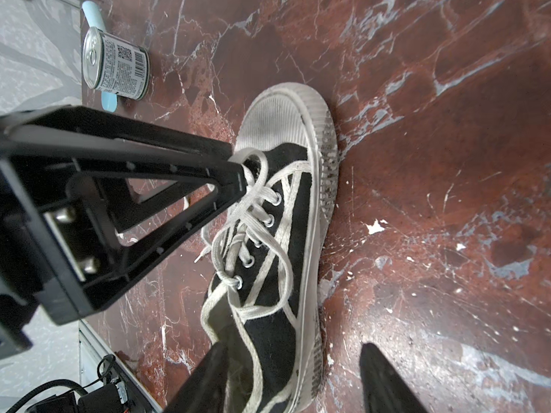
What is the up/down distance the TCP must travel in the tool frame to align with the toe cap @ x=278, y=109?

64 millimetres up

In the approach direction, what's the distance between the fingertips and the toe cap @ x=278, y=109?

131 millimetres

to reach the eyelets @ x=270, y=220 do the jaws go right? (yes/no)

No

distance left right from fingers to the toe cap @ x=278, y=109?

6 millimetres left

